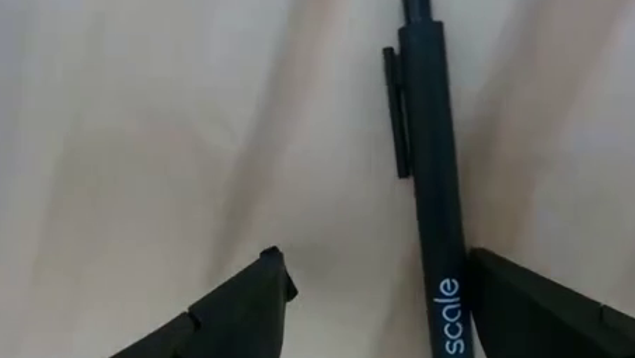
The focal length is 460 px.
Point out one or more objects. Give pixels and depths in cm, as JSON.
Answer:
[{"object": "slim matte-black pen", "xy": [440, 222], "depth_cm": 10.0}]

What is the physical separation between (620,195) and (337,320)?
0.073m

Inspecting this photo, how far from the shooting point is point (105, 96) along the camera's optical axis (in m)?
0.109

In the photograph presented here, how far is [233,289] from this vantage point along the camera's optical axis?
8.4 centimetres

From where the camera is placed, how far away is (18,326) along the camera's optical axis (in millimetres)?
123

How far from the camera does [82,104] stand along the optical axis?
0.361 ft

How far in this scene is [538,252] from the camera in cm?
10.7

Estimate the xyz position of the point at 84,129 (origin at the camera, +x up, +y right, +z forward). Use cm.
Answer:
(1.2, -5.6, 11.1)

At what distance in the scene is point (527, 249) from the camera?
10.7 centimetres

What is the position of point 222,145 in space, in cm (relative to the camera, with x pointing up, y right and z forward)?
(0.8, -2.3, 10.9)

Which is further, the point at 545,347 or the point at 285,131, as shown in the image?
the point at 285,131

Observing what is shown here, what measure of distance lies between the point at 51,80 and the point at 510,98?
108mm

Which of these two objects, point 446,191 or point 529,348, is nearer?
point 529,348

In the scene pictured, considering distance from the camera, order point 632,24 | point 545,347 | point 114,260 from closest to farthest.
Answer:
point 545,347, point 632,24, point 114,260

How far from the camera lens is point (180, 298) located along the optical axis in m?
0.117

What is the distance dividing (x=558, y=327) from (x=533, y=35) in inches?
2.48

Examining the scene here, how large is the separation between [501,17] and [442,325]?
2.75 inches

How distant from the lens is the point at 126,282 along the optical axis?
11.7 centimetres
